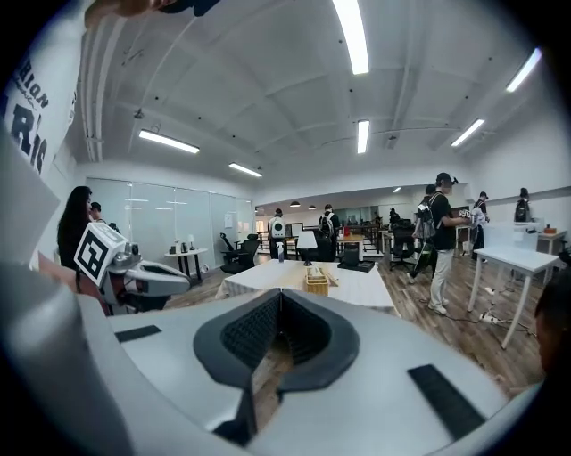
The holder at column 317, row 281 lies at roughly 2.5 feet from the camera.
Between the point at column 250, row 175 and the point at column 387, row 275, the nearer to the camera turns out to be the point at column 387, row 275.
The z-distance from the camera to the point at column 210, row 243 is 12.3 feet.
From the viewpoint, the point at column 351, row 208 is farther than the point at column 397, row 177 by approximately 8.3 feet.
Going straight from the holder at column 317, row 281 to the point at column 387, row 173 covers 14.1 feet.
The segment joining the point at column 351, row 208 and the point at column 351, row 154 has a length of 8.6 feet.
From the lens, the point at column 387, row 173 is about 10.9 feet away.
